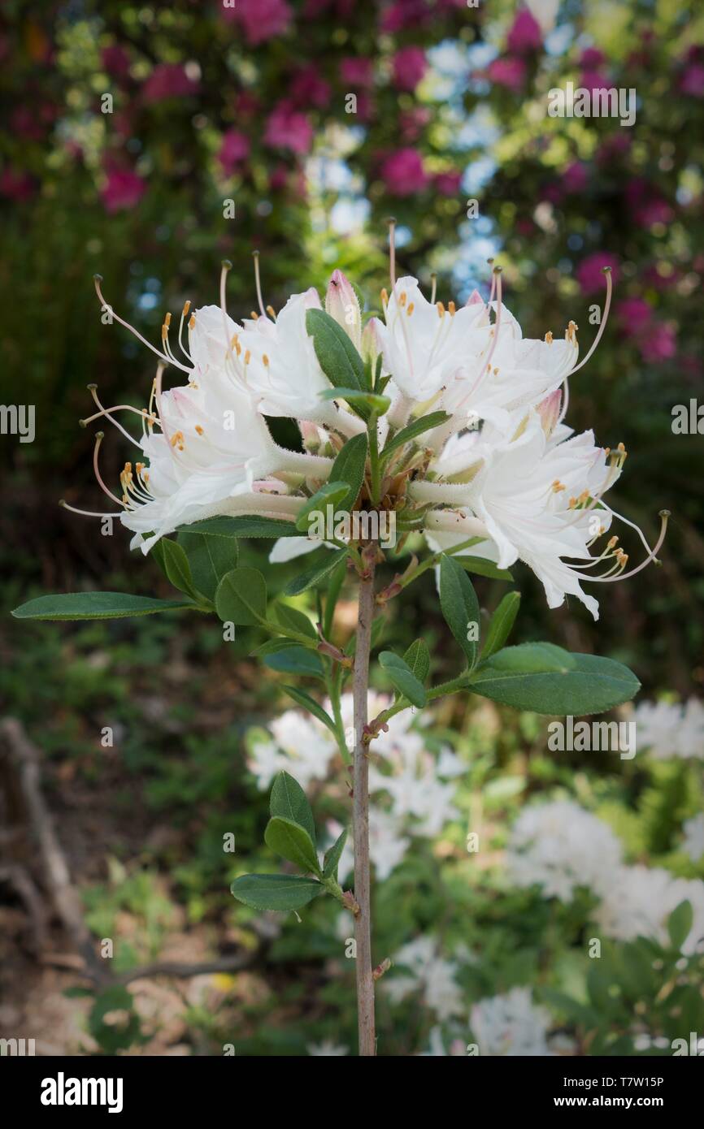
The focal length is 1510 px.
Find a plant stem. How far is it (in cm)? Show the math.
Position in the image: (362, 818)
Endpoints: (362, 1054), (370, 564)
Span in pixels = √((370 - 362)² + (1054 - 564)²) = 490 px
Real span ≈ 11.8 cm
Distance = focal length · real span / span in pixels = 1510 · 11.8 / 490 = 36.4 cm
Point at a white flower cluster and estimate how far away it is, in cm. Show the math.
Position in the image: (420, 373)
Endpoints: (100, 404), (619, 463)
Span in pixels = √((619 - 100)² + (463 - 404)²) = 522 px
Real span ≈ 12.5 cm
Distance = focal length · real span / span in pixels = 1510 · 12.5 / 522 = 36.2 cm
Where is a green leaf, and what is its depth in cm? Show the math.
Position in the image: (95, 605)
Endpoints: (14, 612), (193, 603)
Span in pixels = √((193 - 14)² + (612 - 603)²) = 179 px
Real span ≈ 4.3 cm
Distance = focal length · real span / span in pixels = 1510 · 4.3 / 179 = 36.3 cm
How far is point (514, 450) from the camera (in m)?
0.35
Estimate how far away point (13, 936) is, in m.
0.86
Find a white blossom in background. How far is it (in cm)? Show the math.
Position in the image: (393, 777)
Endpoints: (270, 734), (455, 818)
Span in pixels = √((455 - 270)² + (818 - 734)²) = 203 px
Real span ≈ 9.1 cm
Distance = focal length · real span / span in pixels = 1510 · 9.1 / 203 = 67.7 cm
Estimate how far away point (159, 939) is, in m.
0.86
